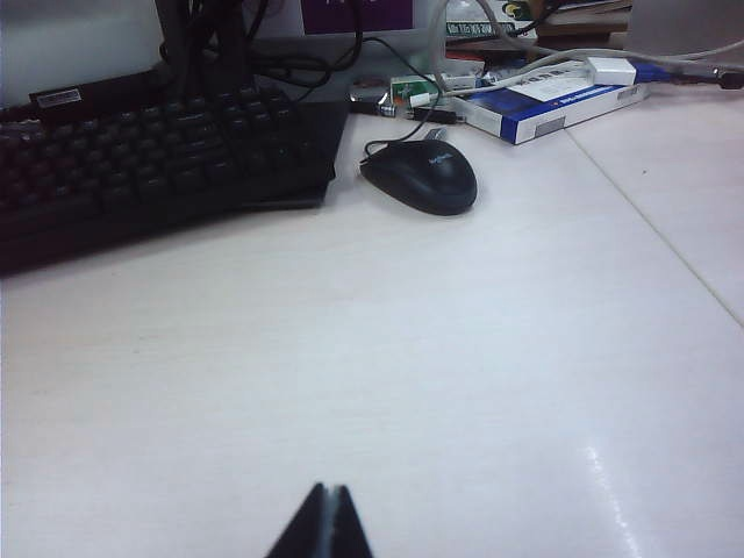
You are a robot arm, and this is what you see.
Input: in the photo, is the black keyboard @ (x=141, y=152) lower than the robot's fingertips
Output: no
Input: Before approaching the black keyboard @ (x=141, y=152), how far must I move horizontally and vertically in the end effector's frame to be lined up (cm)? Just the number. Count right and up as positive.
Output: -17.7, -3.1
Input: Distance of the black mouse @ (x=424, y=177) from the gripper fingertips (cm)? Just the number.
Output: 32.0
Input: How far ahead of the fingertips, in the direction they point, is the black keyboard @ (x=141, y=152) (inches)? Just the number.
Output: 13.1
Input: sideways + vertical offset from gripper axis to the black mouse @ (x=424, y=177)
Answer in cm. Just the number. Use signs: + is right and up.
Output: 3.8, -4.3
